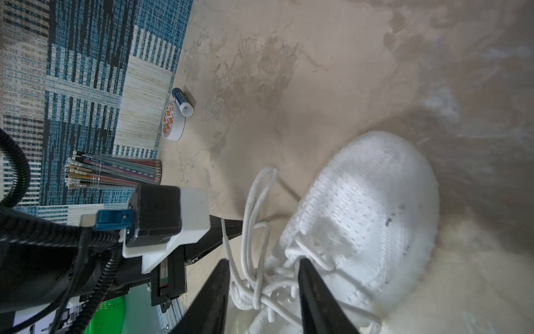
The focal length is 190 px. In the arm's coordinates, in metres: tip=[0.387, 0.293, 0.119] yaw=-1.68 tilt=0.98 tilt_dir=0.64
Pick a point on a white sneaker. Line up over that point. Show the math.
White sneaker: pixel (362, 225)
Going straight down, the gripper lands at: (320, 250)
Error right in the image ~ 0.026 m
Error up in the image ~ 0.018 m
Image right, in the arm's axes = (cos(yaw), sin(yaw)) = (cos(-1.68), sin(-1.68)) = (-0.109, -0.994)
Image up, in the arm's axes = (-sin(yaw), cos(yaw)) = (0.994, -0.109)
Move = error right * image right + error up * image up = 0.026 * (-0.109, -0.994) + 0.018 * (0.994, -0.109) = (0.015, -0.028) m
New position = tip + move = (0.387, 0.293) + (0.015, -0.028) = (0.402, 0.265) m
Distance to move = sqrt(0.015**2 + (-0.028)**2) = 0.032 m
Lined up already (within 0.02 m)? 0.032 >= 0.02, so no
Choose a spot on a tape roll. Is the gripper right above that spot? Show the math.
Tape roll: pixel (173, 124)
Going straight down, the gripper lands at: (320, 250)
Error right in the image ~ -0.363 m
Error up in the image ~ 0.197 m
Image right, in the arm's axes = (cos(yaw), sin(yaw)) = (cos(-1.68), sin(-1.68)) = (-0.109, -0.994)
Image up, in the arm's axes = (-sin(yaw), cos(yaw)) = (0.994, -0.109)
Move = error right * image right + error up * image up = -0.363 * (-0.109, -0.994) + 0.197 * (0.994, -0.109) = (0.235, 0.339) m
New position = tip + move = (0.387, 0.293) + (0.235, 0.339) = (0.622, 0.632) m
Distance to move = sqrt(0.235**2 + 0.339**2) = 0.412 m
Lined up (within 0.02 m)? 0.412 >= 0.02, so no
